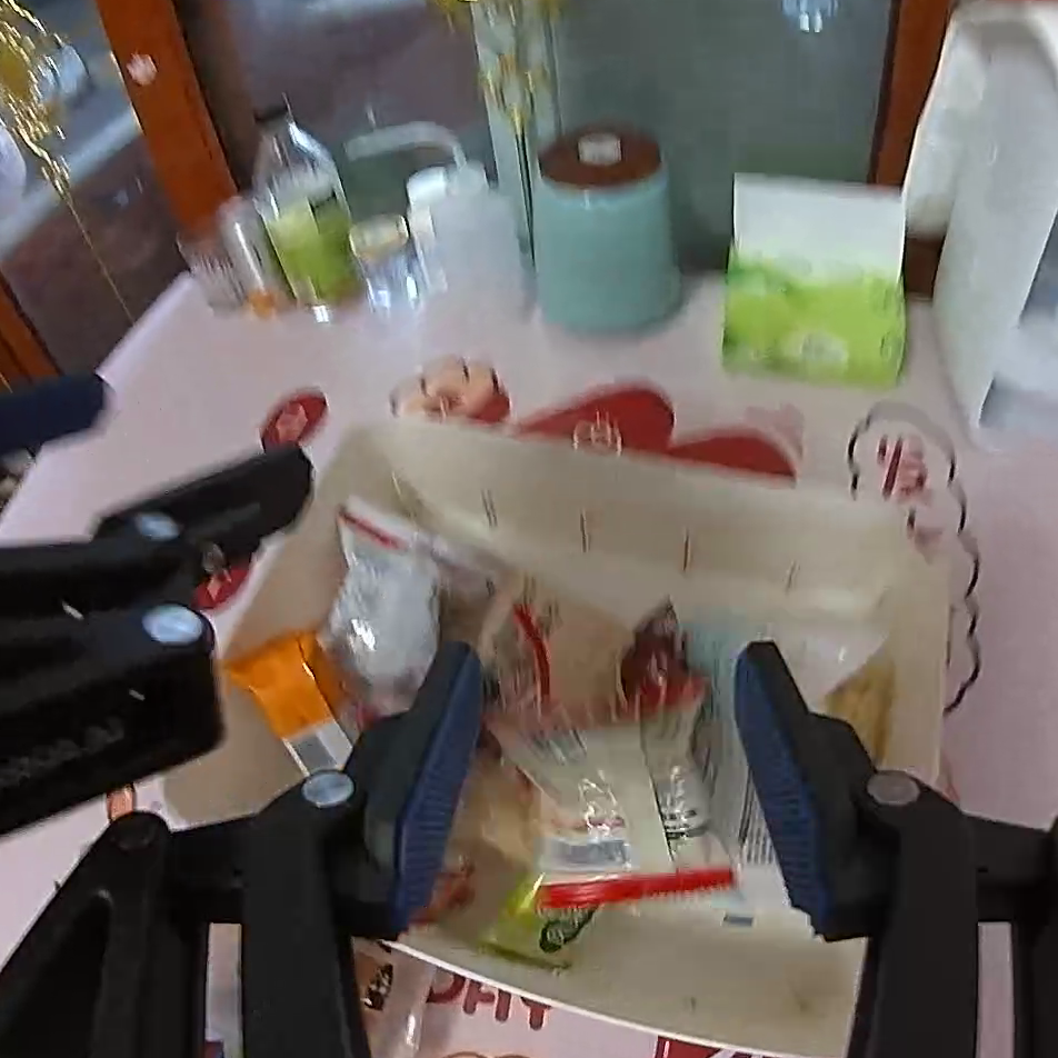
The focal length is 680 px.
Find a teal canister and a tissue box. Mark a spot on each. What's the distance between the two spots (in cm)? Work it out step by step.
Teal canister: at (607, 270), depth ≈ 46.6 cm
Tissue box: at (811, 306), depth ≈ 43.5 cm
Difference in the image plane ≈ 14.2 cm
Depth difference = 46.6 - 43.5 = 3.1 cm
Straight-line distance = √(difference in the image plane² + depth difference²) = √(14.2² + 3.1²) = 14.5 cm
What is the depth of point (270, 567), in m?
0.301
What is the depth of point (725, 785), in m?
0.261
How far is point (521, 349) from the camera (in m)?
0.512
